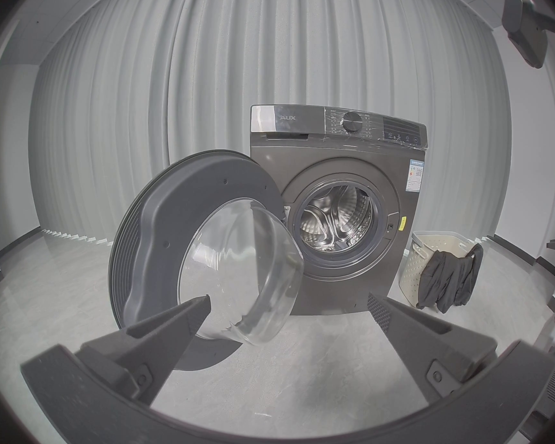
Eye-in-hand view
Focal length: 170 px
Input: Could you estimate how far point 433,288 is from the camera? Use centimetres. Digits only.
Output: 52.7
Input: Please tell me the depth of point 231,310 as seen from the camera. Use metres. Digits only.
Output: 0.232
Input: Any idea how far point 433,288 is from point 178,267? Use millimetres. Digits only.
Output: 894
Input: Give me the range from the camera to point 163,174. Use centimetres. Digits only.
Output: 18.8
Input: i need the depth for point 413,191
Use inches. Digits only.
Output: 18.6
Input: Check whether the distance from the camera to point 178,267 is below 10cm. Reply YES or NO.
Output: NO.
